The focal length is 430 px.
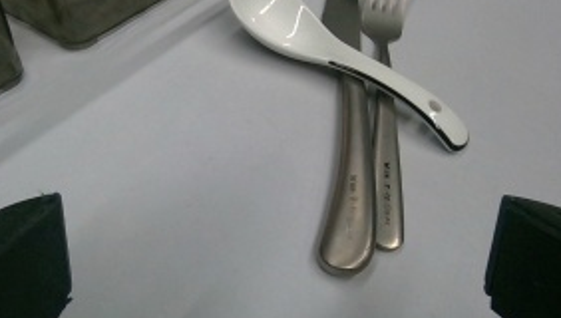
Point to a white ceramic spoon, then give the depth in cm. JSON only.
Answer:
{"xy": [315, 26], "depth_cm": 22.3}

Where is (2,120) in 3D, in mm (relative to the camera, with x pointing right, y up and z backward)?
(-114, 16, -167)

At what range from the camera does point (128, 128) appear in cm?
17.5

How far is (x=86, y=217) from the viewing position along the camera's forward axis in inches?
5.68

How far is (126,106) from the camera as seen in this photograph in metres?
0.18

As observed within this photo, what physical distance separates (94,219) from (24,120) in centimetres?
6.0

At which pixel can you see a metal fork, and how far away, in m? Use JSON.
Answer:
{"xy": [386, 92], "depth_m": 0.198}

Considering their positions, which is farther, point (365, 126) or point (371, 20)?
point (371, 20)

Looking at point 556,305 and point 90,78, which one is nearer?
point 556,305

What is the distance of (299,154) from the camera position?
0.18m

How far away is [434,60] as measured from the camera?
9.42 inches

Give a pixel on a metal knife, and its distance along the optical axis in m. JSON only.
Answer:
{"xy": [347, 142], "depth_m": 0.181}

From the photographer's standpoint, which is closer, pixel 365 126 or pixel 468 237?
pixel 468 237

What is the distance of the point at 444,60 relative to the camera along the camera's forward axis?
0.24 metres

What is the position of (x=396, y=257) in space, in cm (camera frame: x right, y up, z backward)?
(4.0, -3.5, -15.4)

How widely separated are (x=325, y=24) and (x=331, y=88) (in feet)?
0.16

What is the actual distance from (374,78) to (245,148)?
67mm

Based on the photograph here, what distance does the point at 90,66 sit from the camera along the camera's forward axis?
7.72 inches

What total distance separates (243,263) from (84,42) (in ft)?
0.45

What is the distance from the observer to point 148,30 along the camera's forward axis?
0.22m
